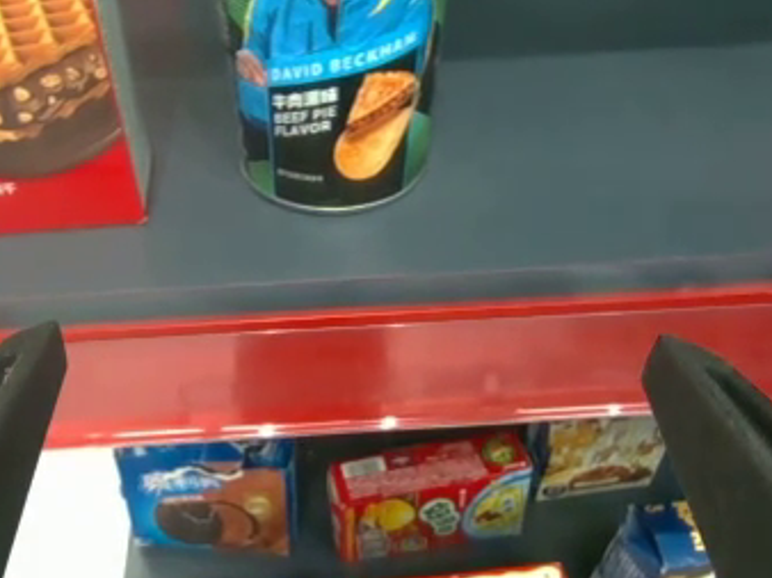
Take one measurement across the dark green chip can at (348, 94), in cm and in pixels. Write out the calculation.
True size ≈ 5.9 cm
Edge pixels: (238, 94), (432, 94)
Size in the image = 432 - 238 = 194 px
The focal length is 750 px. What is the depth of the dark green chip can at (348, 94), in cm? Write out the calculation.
Depth = focal length × true size / size in the image = 750 × 5.9 / 194 = 22.8 cm
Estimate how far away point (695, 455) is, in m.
0.110
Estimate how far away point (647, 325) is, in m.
0.226
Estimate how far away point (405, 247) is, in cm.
23.6
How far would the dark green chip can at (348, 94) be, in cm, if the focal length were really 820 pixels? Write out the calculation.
Depth = focal length × true size / size in the image = 820 × 5.9 / 194 = 24.9 cm
